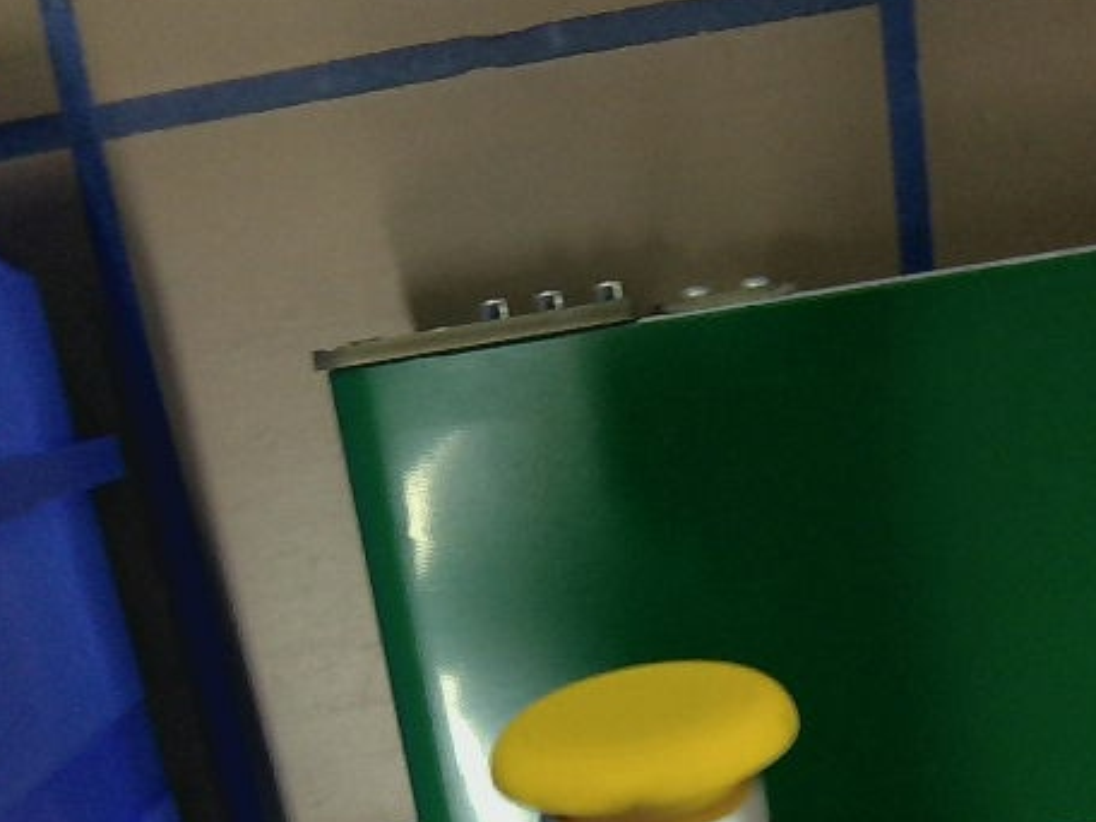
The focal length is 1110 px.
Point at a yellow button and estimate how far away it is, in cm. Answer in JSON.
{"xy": [642, 746], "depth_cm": 14.5}
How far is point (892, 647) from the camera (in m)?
0.293
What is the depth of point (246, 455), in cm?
35.1
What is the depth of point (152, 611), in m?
0.363
